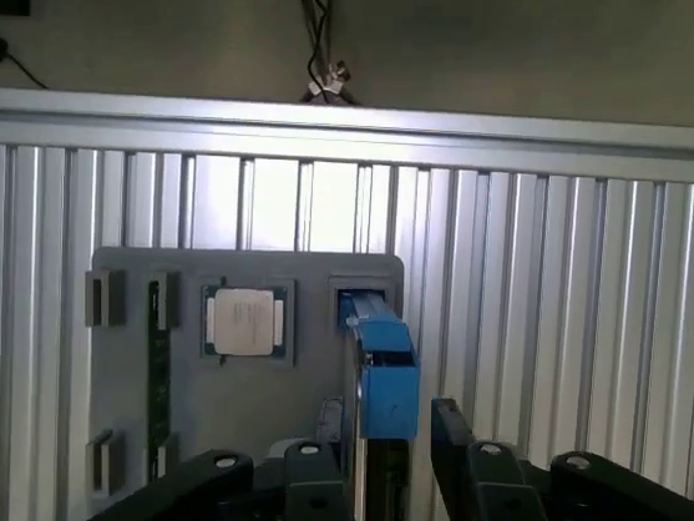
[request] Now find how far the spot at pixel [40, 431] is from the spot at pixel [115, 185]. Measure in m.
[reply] It comes to 0.176 m.
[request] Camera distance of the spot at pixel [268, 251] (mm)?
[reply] Looks like 326 mm.
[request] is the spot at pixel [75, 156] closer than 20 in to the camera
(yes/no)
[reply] yes
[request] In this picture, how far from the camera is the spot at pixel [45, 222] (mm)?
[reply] Around 328 mm.
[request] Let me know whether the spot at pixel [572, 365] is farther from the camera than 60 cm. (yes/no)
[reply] no
